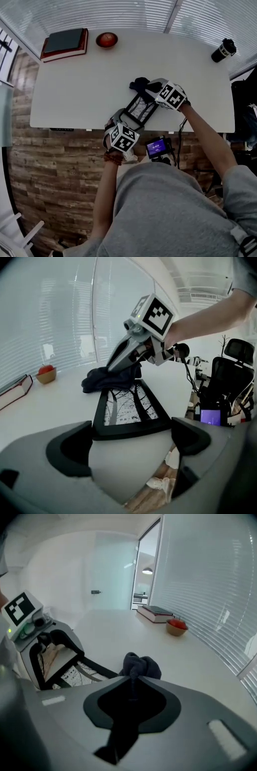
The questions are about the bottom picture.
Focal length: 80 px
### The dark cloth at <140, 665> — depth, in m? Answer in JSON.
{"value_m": 0.113}

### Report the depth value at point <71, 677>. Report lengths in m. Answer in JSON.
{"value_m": 0.130}

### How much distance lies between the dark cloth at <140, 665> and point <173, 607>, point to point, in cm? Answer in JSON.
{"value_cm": 66.9}

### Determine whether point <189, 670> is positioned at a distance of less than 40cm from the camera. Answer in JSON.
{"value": true}

